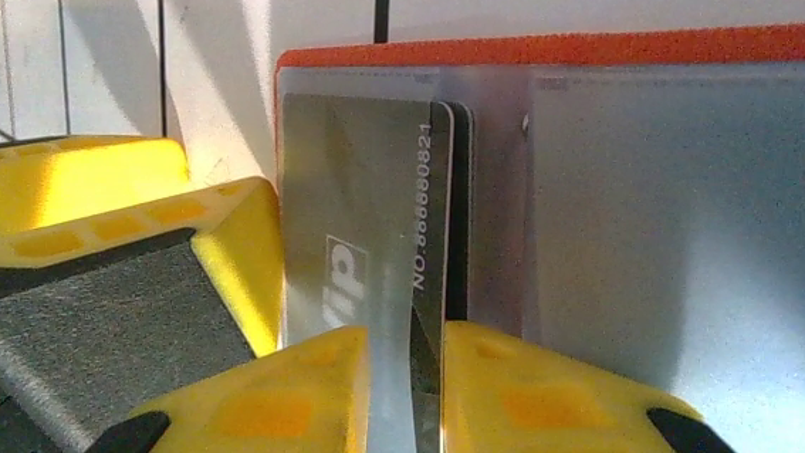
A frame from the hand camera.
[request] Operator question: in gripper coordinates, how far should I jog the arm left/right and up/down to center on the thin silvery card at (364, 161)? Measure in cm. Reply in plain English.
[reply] The in-plane displacement from the gripper axis to the thin silvery card at (364, 161) amounts to 0.7 cm left and 2.4 cm up.
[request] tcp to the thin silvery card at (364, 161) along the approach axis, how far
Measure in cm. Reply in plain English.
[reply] The axial distance from the jaws to the thin silvery card at (364, 161) is 2.3 cm.
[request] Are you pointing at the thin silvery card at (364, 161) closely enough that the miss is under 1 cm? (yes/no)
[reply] no
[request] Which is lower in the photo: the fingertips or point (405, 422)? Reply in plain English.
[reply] In the photo, point (405, 422) appears lower than the fingertips.
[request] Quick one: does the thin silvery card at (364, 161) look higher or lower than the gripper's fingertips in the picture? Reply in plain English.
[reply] In the picture, the thin silvery card at (364, 161) appears higher than the gripper's fingertips.
